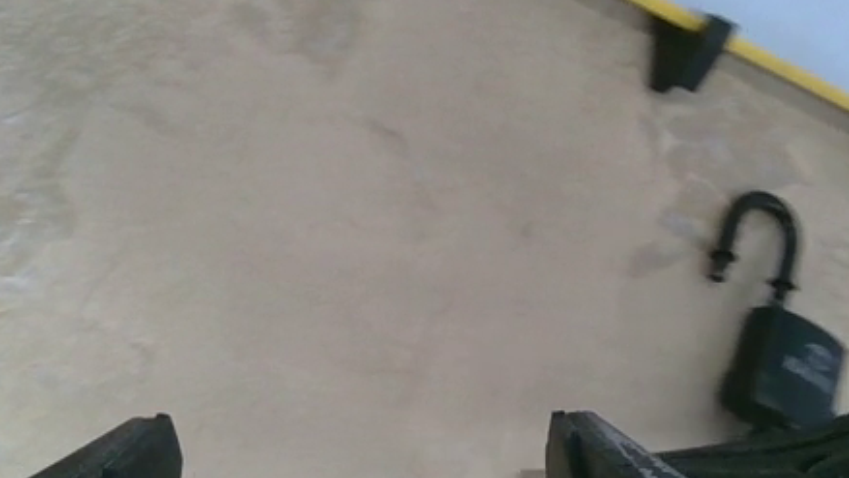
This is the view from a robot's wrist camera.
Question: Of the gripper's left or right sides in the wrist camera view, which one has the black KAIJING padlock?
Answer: Right.

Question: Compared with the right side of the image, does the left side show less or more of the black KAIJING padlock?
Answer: Less.

